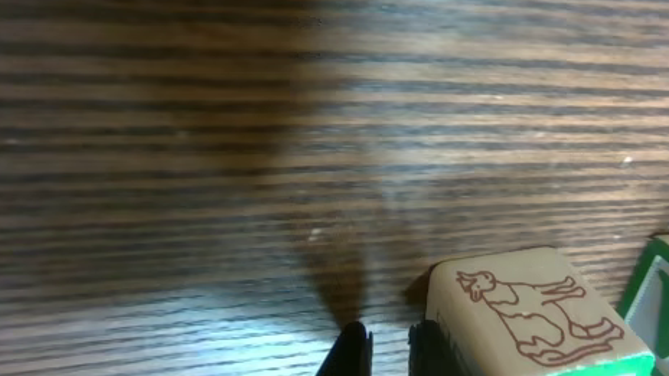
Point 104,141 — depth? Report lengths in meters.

0.072 meters

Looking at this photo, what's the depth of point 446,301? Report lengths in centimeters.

8.8 centimeters

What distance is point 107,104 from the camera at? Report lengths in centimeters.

6.9 centimeters

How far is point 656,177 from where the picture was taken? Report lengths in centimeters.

9.3 centimeters

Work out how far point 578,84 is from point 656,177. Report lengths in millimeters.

33 millimeters

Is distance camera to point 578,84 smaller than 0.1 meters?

Yes

